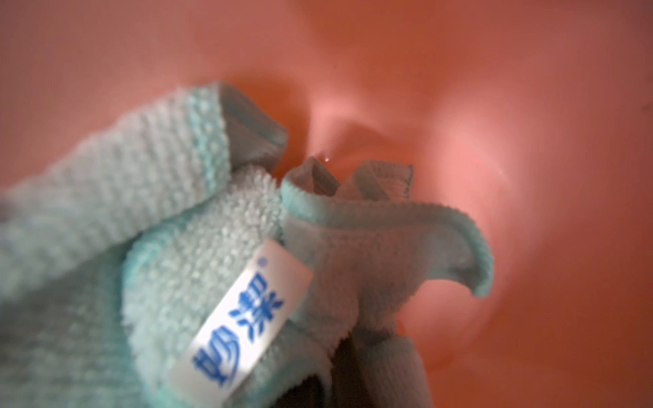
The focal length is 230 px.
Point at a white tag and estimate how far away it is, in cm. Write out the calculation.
Position in the image: (241, 327)
Edge pixels: (214, 309), (267, 347)
Apparent size = √((267 - 214)² + (347 - 309)²) = 65 px
Actual size ≈ 1.7 cm
Depth = focal length × actual size / apparent size = 230 × 1.7 / 65 = 6.0 cm
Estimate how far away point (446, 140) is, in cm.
10.6
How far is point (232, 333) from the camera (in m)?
0.058
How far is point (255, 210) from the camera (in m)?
0.065
